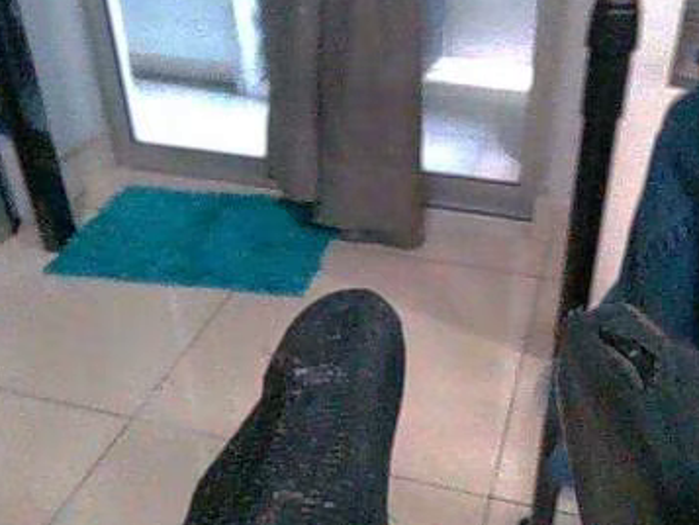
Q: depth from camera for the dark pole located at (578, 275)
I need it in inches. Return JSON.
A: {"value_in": 21.9}
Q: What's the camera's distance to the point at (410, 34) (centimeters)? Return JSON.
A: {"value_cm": 123.2}
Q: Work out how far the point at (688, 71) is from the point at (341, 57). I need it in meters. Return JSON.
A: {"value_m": 0.525}
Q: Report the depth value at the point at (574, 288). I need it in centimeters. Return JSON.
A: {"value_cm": 56.3}
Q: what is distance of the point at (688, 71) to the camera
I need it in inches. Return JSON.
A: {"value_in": 41.1}
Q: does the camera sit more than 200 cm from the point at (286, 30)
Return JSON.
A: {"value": false}
